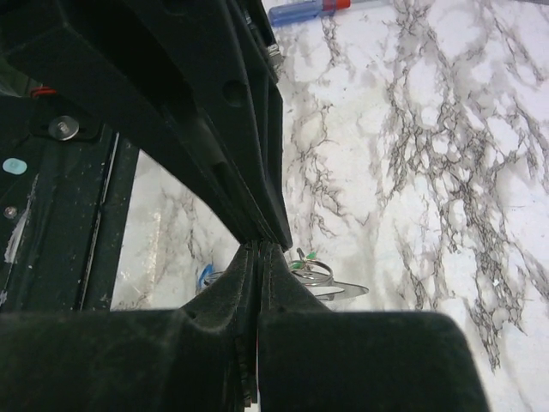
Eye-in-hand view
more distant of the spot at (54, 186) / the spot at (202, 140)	The spot at (54, 186).
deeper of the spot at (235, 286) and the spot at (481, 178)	The spot at (481, 178).
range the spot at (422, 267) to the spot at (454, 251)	45mm.
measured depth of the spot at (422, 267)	359mm.
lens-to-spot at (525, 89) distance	471mm.
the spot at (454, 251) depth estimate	371mm.
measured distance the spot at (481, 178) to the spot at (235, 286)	415mm.
